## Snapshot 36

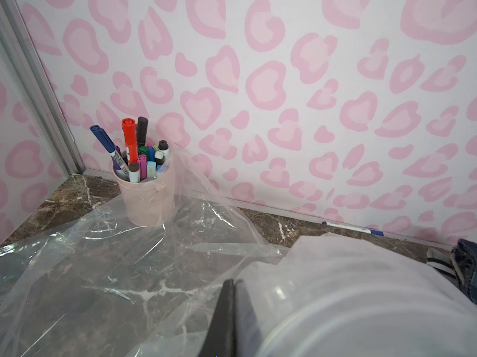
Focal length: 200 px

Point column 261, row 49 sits 29.9cm from the camera.
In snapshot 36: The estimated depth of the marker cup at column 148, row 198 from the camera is 33.4cm.
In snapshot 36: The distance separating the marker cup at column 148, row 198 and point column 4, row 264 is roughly 23.5cm.
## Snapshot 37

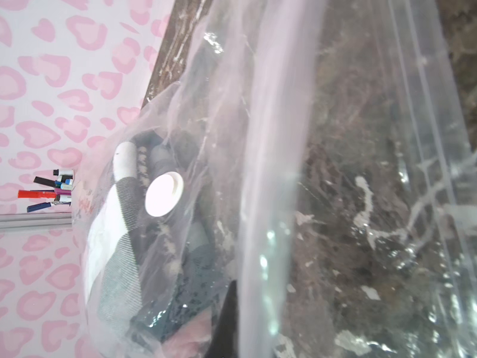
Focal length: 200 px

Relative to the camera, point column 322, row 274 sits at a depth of 16.3cm.
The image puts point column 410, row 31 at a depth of 12.9cm.
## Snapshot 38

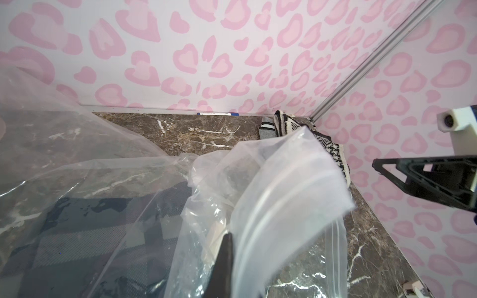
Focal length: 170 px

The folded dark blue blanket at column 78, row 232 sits 23.2cm from the camera.
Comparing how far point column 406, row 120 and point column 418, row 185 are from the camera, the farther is point column 406, row 120.
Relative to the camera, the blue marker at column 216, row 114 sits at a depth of 50.5cm.
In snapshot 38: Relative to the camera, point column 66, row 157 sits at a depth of 28.2cm.
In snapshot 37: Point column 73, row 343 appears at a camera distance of 51.7cm.
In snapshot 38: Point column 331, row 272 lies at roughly 37.2cm from the camera.
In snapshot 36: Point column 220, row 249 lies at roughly 38.2cm from the camera.
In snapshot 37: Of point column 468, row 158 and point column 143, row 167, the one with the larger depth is point column 143, row 167.
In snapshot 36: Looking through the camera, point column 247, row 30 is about 28.6cm away.
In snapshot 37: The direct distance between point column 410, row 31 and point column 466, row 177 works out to 9.3cm.
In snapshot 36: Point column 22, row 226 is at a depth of 34.6cm.
